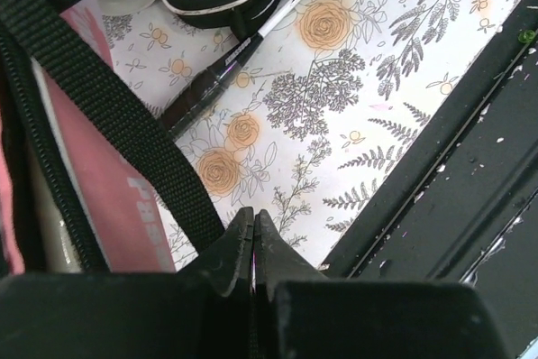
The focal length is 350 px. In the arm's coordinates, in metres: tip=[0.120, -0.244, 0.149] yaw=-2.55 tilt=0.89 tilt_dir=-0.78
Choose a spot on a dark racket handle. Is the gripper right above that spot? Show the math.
Dark racket handle: at (207, 90)
Spot straight below the gripper: (294, 194)
Offset right in the image: about -0.066 m
Offset up in the image: about 0.081 m
Image right, in the arm's axes = (cos(yaw), sin(yaw)) = (cos(-2.55), sin(-2.55)) = (-0.830, -0.558)
Image up, in the arm's axes = (-sin(yaw), cos(yaw)) = (0.558, -0.830)
Move = offset right * image right + offset up * image up = -0.066 * (-0.830, -0.558) + 0.081 * (0.558, -0.830) = (0.100, -0.030) m
New position = tip + move = (0.120, -0.244) + (0.100, -0.030) = (0.220, -0.274) m
Distance to move = sqrt(0.100^2 + (-0.030)^2) = 0.104 m
Lined up (within 0.02 m)? 0.104 >= 0.02, so no
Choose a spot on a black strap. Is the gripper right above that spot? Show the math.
Black strap: at (104, 112)
Spot straight below the gripper: (294, 194)
Offset right in the image: about -0.039 m
Offset up in the image: about 0.037 m
Image right, in the arm's axes = (cos(yaw), sin(yaw)) = (cos(-2.55), sin(-2.55)) = (-0.830, -0.558)
Image up, in the arm's axes = (-sin(yaw), cos(yaw)) = (0.558, -0.830)
Move = offset right * image right + offset up * image up = -0.039 * (-0.830, -0.558) + 0.037 * (0.558, -0.830) = (0.053, -0.009) m
New position = tip + move = (0.120, -0.244) + (0.053, -0.009) = (0.173, -0.253) m
Distance to move = sqrt(0.053^2 + (-0.009)^2) = 0.054 m
Lined up (within 0.02 m)? 0.054 >= 0.02, so no
